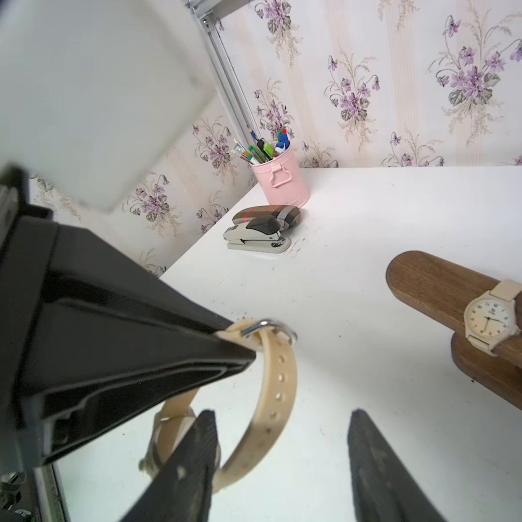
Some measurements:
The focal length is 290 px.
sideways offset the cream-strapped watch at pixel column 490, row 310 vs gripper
Right by 15.8 centimeters.
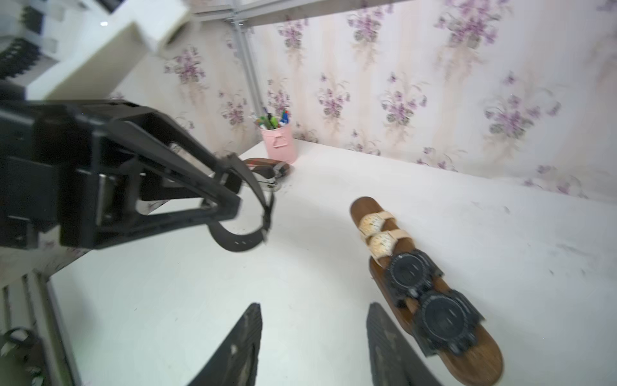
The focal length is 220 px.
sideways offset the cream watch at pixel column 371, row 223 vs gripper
Right by 9.0 centimeters.
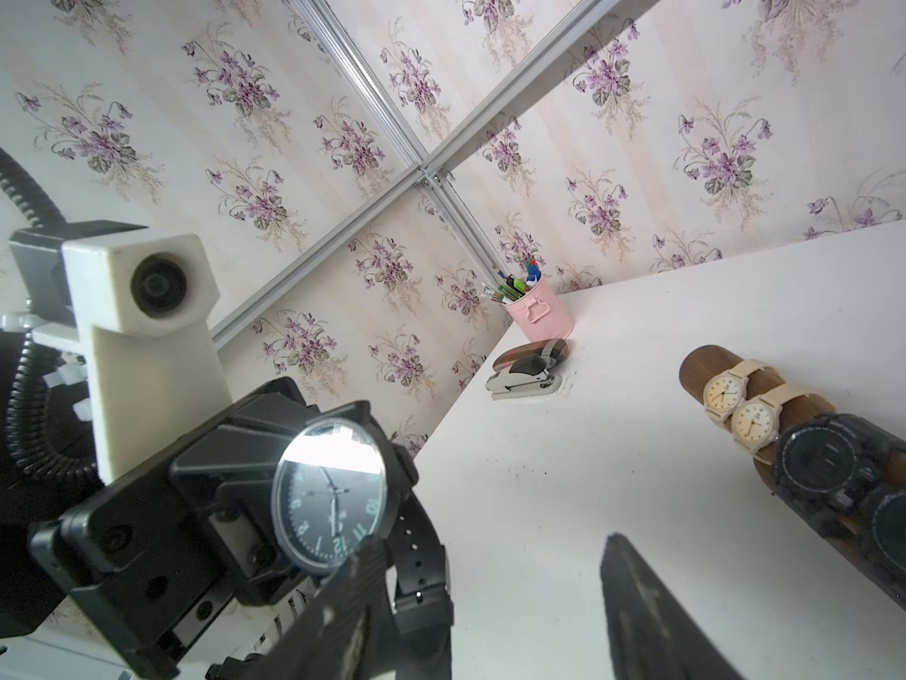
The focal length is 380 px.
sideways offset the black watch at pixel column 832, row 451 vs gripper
Right by 20.5 centimeters.
